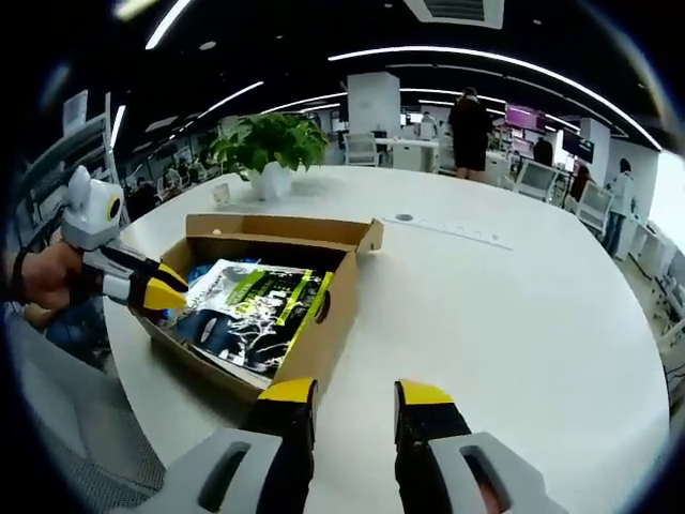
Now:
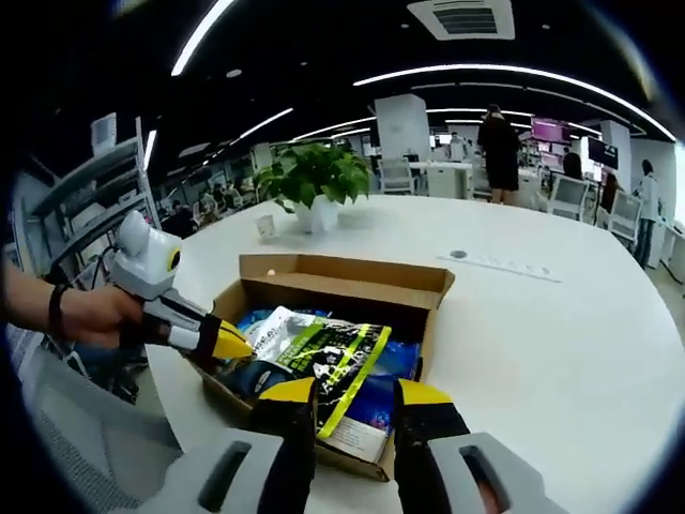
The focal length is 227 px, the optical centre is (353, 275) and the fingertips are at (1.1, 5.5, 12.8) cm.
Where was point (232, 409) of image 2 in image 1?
[177, 360]
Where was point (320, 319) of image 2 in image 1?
[261, 267]
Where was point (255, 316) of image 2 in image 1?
[198, 272]
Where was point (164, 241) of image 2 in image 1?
[104, 189]
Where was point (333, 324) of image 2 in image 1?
[275, 271]
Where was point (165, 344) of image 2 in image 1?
[102, 295]
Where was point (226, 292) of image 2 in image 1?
[172, 250]
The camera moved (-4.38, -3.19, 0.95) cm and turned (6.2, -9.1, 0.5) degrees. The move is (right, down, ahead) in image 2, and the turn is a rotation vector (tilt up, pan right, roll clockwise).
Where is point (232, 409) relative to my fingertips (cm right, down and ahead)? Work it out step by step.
In image 1: (177, 360)
Lens distortion: too large to triangulate
Estimated depth ≈ 22.0 cm
Right of the camera ≈ -15.2 cm
Down from the camera ≈ 17.0 cm
From the fingertips = (right, down, depth) - fingertips = (-15.2, 17.0, 22.0) - (1.1, 5.5, 12.8) = (-16.3, 11.5, 9.2) cm
Is that point where the fingertips would close? no
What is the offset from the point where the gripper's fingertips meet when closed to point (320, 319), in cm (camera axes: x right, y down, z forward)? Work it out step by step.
In image 1: (261, 267)
Lens distortion: too large to triangulate
Estimated depth ≈ 24.7 cm
Right of the camera ≈ -3.6 cm
Down from the camera ≈ 5.0 cm
From the fingertips = (right, down, depth) - fingertips = (-3.6, 5.0, 24.7) - (1.1, 5.5, 12.8) = (-4.7, -0.5, 11.9) cm
Is that point where the fingertips would close? no
